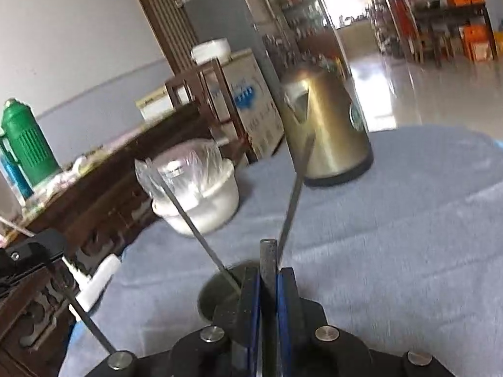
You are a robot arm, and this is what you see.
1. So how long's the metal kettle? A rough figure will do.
approx. 9 in
